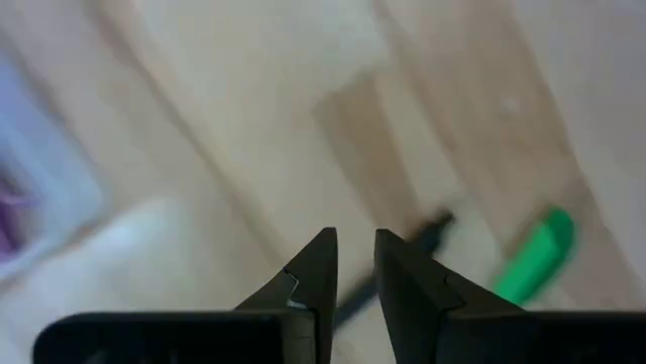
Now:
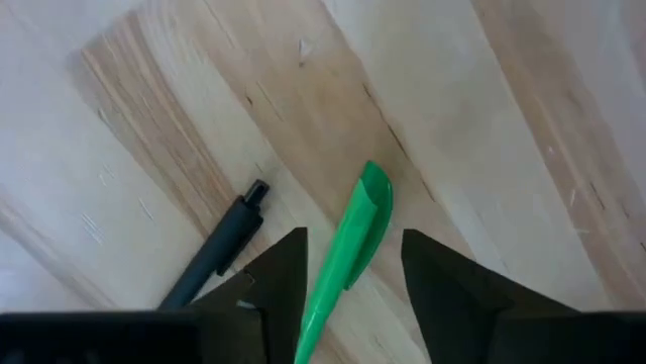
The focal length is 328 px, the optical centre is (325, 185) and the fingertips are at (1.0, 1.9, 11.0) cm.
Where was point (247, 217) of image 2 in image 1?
[432, 239]
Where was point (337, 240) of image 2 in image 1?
[510, 270]
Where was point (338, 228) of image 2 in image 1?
[511, 260]
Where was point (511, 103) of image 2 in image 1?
out of view
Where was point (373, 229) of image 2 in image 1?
[550, 269]
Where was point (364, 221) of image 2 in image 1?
[543, 261]
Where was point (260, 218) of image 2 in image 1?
[437, 240]
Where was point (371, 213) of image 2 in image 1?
[553, 257]
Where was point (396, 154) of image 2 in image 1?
[583, 203]
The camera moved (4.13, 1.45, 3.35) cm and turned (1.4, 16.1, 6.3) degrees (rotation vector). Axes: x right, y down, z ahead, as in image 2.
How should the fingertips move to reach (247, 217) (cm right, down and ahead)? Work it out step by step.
In image 1: (432, 239)
Lens distortion: small
Without the rotation = (432, 239) rotated by (-1.4, -16.1, -6.3) degrees = (342, 238)
Parallax in x = 342 - 247 = 95 px
Pixels from centre = 342 - 325 = 17 px
Depth = (focal length * move right - pixels from centre * move ahead) / parallax = (328 * 4.13 - 17 * 3.35) / 95 = (1354.64 - 56.95) / 95 = 1297.69 / 95 = 13.7 cm
Right of the camera = (x - centre x) * depth / focal length = (247 - 325) * 13.7 / 328 = -3.3 cm
Down from the camera = (y - centre y) * depth / focal length = (217 - 185) * 13.7 / 328 = 1.3 cm
From the fingertips = (right, down, depth) - fingertips = (-3.3, 1.3, 13.7) - (1.0, 1.9, 11.0) = (-4.3, -0.6, 2.7) cm
Between the fingers? no
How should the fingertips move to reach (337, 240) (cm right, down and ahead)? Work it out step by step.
In image 1: (510, 270)
Lens distortion: small
Without the rotation = (510, 270) rotated by (-1.4, -16.1, -6.3) degrees = (411, 255)
Parallax in x = 411 - 337 = 74 px
Pixels from centre = 411 - 325 = 86 px
Depth = (focal length * move right - pixels from centre * move ahead) / parallax = (328 * 4.13 - 86 * 3.35) / 74 = (1354.64 - 288.1) / 74 = 1066.54 / 74 = 14.4 cm
Right of the camera = (x - centre x) * depth / focal length = (337 - 325) * 14.4 / 328 = 0.5 cm
Down from the camera = (y - centre y) * depth / focal length = (240 - 185) * 14.4 / 328 = 2.4 cm
From the fingertips = (right, down, depth) - fingertips = (0.5, 2.4, 14.4) - (1.0, 1.9, 11.0) = (-0.5, 0.5, 3.4) cm
Between the fingers? no
